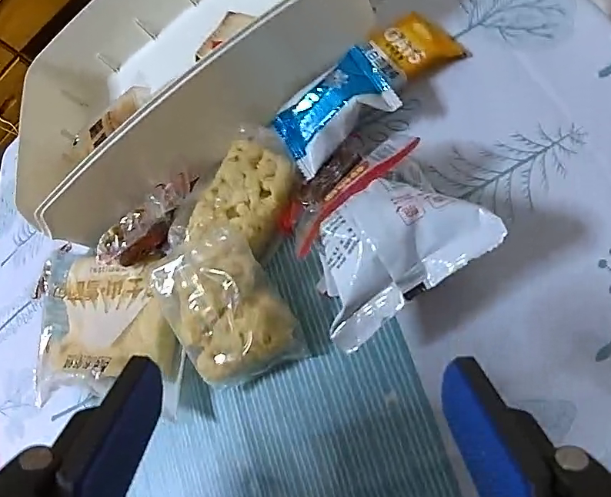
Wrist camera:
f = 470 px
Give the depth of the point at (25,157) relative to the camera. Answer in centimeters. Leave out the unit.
36.6
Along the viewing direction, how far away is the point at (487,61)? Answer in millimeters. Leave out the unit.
280
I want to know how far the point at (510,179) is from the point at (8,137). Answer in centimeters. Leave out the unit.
153.0
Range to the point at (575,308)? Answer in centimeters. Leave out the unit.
21.2
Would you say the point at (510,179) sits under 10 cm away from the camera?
Nope
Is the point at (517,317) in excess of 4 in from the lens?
Yep
